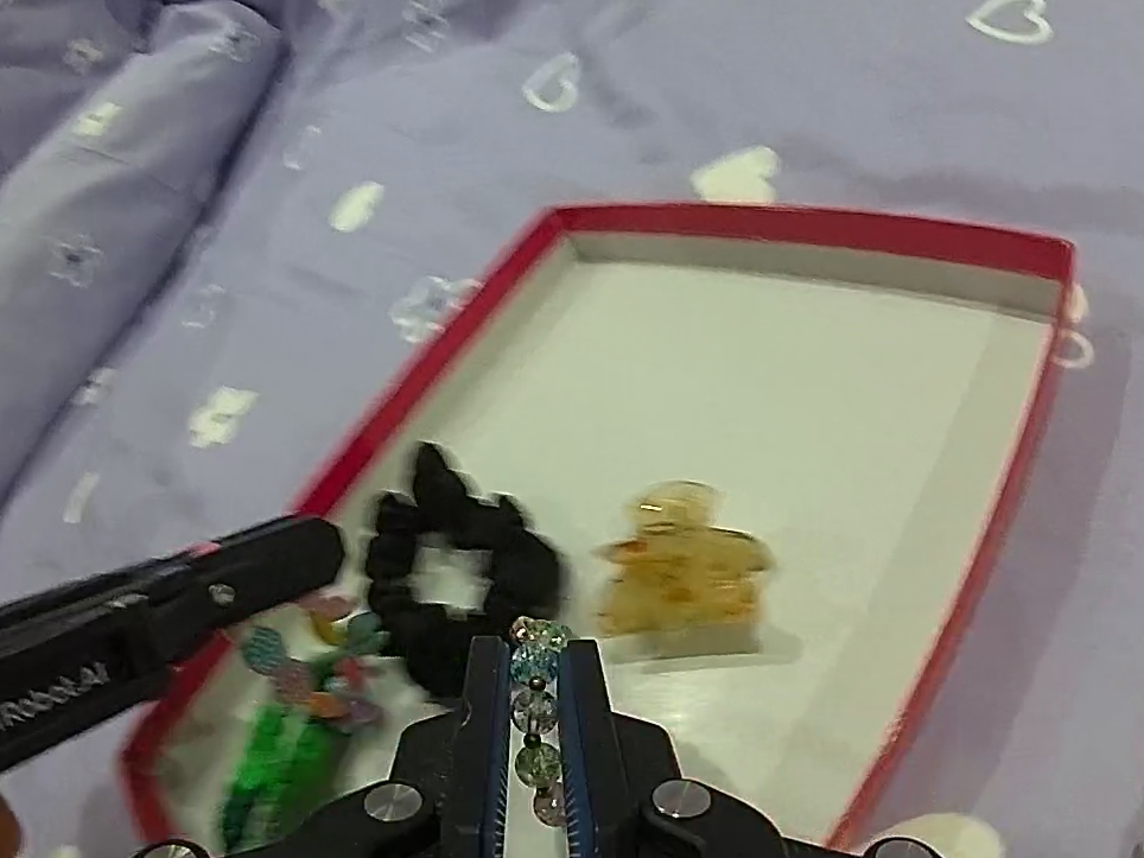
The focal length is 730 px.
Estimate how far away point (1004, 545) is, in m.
0.145
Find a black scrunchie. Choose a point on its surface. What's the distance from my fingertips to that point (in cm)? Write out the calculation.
Where the fingertips would meet: at (530, 671), depth: about 12.9 cm
Black scrunchie: at (433, 639), depth: about 19.8 cm
Ahead = object depth - fingertip depth = 19.8 - 12.9 = 6.9 cm
Right of the fingertips: about -2.6 cm
Down from the fingertips: about 1.0 cm
Straight-line distance = sqrt(ahead^2 + right^2 + down^2) = sqrt(6.9^2 + (-2.6)^2 + 1.0^2) = 7.4 cm
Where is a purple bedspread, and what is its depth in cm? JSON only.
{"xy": [183, 113], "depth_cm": 54.1}
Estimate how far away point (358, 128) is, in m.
0.472
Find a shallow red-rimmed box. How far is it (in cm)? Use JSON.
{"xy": [855, 376], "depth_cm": 19.9}
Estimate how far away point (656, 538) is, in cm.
17.2
